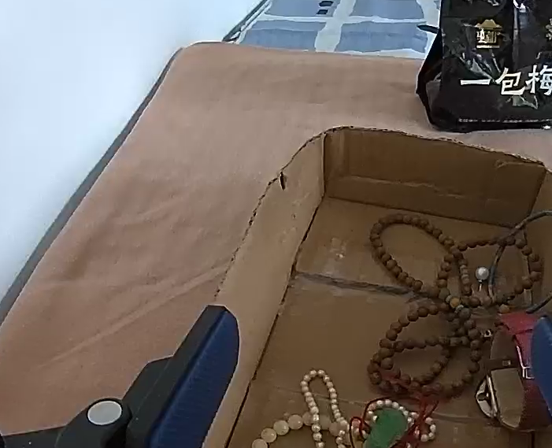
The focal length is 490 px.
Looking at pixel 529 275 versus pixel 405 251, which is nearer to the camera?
pixel 529 275

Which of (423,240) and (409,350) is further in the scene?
(423,240)

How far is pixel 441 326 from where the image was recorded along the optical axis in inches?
10.59

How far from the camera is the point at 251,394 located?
252 mm

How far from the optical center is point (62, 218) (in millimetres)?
397

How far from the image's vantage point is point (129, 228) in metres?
0.364

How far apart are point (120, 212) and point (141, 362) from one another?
0.141 m

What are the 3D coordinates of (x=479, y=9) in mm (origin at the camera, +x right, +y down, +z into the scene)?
(172, -189, 367)

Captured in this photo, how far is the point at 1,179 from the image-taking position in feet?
1.056

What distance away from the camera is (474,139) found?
421 mm

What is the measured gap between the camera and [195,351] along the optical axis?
10.3 centimetres

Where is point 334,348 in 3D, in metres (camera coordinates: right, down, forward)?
(0.031, 0.071, 0.270)

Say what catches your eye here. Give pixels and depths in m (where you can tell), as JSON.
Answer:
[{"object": "red-strap watch", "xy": [516, 386]}, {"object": "green pendant", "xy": [387, 430], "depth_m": 0.217}, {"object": "long brown bead strand", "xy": [442, 300]}, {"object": "black snack bag", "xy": [536, 60], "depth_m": 0.390}, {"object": "pink blanket", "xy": [190, 135], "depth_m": 0.449}, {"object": "shallow cardboard box", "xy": [300, 198], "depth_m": 0.323}]

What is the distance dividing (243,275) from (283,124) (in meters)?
0.234

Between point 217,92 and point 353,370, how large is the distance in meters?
0.347

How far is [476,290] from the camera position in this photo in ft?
0.938

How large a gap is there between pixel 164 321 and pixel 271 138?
208 millimetres

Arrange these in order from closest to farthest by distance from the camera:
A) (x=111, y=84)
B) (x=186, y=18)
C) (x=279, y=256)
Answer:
(x=279, y=256)
(x=111, y=84)
(x=186, y=18)
